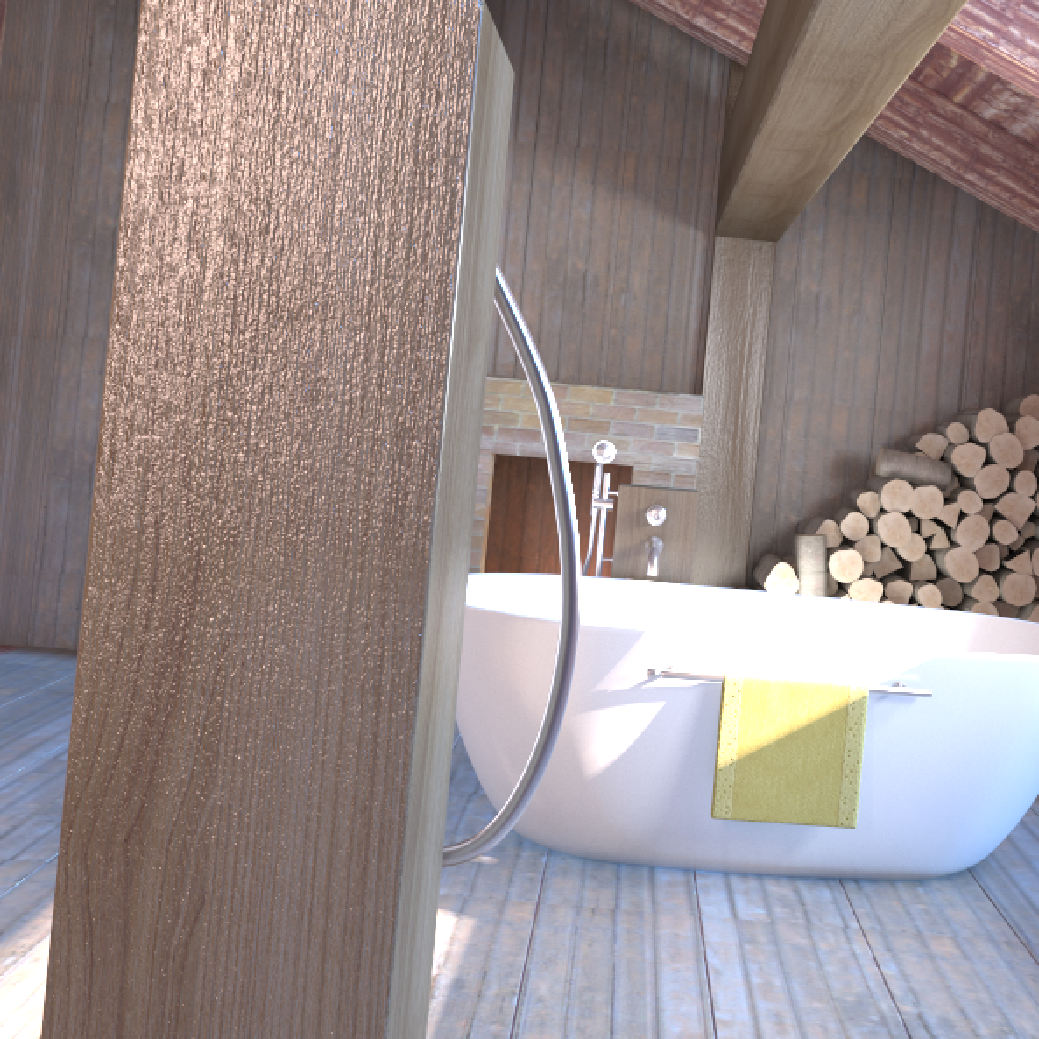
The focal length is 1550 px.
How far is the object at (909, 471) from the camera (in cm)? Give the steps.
Opposite edges: (875, 463), (953, 474)
True size ~ 31.7 cm
Size in pixels = sqrt((953 - 875)**2 + (474 - 463)**2) = 79 px
Distance from the camera = focal length * true size / size in pixels = 1550 * 31.7 / 79 = 622.0 cm
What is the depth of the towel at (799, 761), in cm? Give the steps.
Opposite edges: (717, 749), (861, 761)
True size ~ 36.4 cm
Size in pixels = sqrt((861 - 717)**2 + (761 - 749)**2) = 144 px
Distance from the camera = focal length * true size / size in pixels = 1550 * 36.4 / 144 = 391.8 cm
